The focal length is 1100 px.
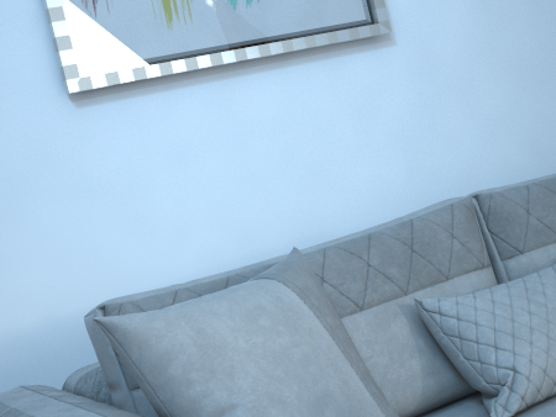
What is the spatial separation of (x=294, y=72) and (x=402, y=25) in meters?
0.40

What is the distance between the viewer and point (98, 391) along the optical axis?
230cm

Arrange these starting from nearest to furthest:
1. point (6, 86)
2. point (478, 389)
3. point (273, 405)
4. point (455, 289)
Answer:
1. point (273, 405)
2. point (478, 389)
3. point (455, 289)
4. point (6, 86)

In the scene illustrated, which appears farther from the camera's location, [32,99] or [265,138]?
[265,138]

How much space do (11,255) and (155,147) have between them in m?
0.45

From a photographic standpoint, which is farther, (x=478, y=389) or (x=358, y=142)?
(x=358, y=142)

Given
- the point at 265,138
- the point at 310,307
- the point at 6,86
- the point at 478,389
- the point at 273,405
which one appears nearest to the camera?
the point at 273,405

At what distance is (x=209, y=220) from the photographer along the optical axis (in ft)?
9.52

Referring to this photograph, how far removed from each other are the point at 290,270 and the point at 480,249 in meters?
0.56

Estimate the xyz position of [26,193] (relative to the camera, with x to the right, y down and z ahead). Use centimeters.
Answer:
(-60, -4, 270)

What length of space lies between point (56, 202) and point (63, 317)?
28 cm

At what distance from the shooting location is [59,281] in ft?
8.93

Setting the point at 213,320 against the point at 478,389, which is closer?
the point at 213,320

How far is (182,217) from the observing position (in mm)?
2870

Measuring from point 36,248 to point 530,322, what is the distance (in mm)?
1201

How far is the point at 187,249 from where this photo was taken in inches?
113

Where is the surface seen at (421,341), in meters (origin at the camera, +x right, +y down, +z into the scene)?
(0.31, 0.29, 2.35)

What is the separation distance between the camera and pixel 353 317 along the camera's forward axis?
2.31m

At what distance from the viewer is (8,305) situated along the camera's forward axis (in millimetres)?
2665

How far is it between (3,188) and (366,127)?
1033 millimetres

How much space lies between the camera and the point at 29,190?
2.70m

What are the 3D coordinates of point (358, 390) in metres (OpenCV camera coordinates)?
(0.15, 0.33, 1.98)

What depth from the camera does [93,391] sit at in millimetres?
2298
